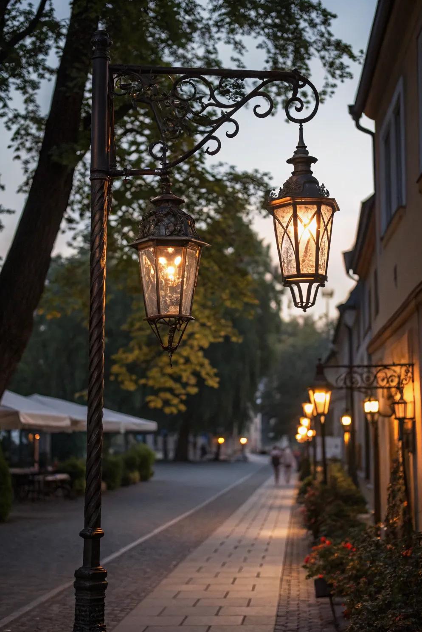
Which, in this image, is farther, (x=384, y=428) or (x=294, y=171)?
(x=384, y=428)

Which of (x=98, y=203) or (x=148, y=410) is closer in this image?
(x=98, y=203)

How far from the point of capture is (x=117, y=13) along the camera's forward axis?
1257cm

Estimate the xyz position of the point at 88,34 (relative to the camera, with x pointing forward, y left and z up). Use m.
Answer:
(13.17, 1.88, 4.32)

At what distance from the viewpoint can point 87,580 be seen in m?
4.57

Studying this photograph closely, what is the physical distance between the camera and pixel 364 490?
74.5ft

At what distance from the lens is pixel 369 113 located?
13.5 metres

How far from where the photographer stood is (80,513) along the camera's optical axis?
23.2 metres

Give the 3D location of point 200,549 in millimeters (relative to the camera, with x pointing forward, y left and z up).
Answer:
(15598, 197, -4243)

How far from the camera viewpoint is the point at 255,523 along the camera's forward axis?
2101cm

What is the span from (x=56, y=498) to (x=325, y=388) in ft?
53.6

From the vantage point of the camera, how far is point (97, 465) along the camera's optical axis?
184 inches

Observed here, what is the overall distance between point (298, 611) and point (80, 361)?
133 feet

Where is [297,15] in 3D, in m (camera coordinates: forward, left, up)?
(13.94, -1.40, 4.88)

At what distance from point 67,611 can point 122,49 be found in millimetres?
8128

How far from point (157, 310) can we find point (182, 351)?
15.5m

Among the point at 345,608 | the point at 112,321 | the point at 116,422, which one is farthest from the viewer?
the point at 112,321

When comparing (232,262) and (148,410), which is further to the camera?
(148,410)

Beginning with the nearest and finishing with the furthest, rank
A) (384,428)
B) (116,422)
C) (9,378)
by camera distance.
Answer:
(9,378) < (384,428) < (116,422)

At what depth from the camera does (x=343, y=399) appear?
3275 centimetres

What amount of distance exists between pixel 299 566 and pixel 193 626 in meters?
5.09

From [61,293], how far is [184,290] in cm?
1606

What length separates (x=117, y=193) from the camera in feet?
50.6
